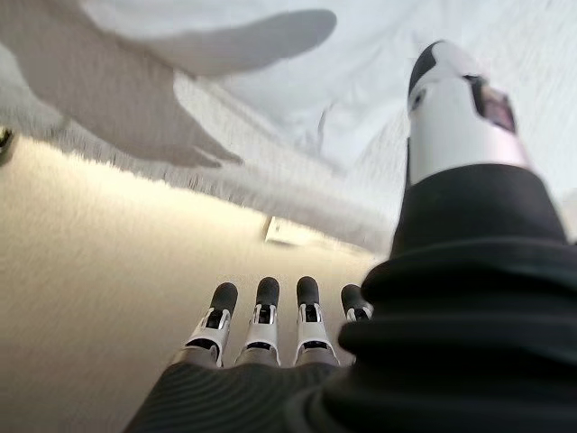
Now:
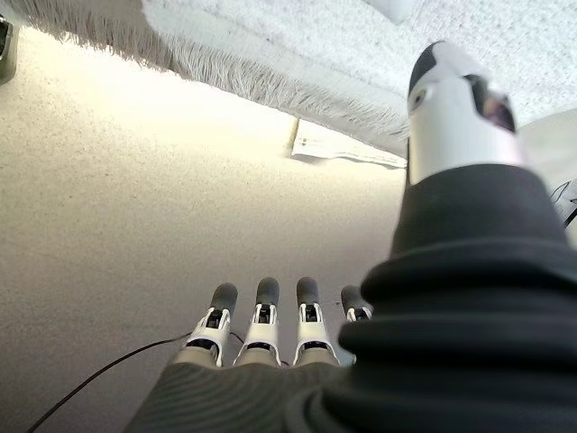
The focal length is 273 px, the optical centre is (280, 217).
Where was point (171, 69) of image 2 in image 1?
[162, 179]
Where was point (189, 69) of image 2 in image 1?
[177, 181]
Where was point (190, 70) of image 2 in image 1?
[178, 181]
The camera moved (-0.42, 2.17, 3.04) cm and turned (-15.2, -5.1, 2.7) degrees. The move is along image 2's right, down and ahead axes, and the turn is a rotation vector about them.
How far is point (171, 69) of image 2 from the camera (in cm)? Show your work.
Match in image 1: (162, 179)
Lens distortion: small
Corrected for the turn = (162, 179) rotated by (15.2, 5.1, -2.7) degrees = (179, 109)
Shift in y = 109 - 69 = 40 px
Pixels from centre = 109 - 217 = -108 px
Depth = (focal length × move down - pixels from centre × move ahead) / shift = (273 × 2.17 - (-108) × 3.04) / 40 = (592.41 - (-328.32)) / 40 = 920.73 / 40 = 23.0 cm
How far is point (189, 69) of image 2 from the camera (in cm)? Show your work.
Match in image 1: (177, 181)
Lens distortion: small
Corrected for the turn = (177, 181) rotated by (15.2, 5.1, -2.7) degrees = (194, 110)
Shift in y = 110 - 69 = 41 px
Pixels from centre = 110 - 217 = -107 px
Depth = (focal length × move down - pixels from centre × move ahead) / shift = (273 × 2.17 - (-107) × 3.04) / 41 = (592.41 - (-325.28)) / 41 = 917.69 / 41 = 22.4 cm
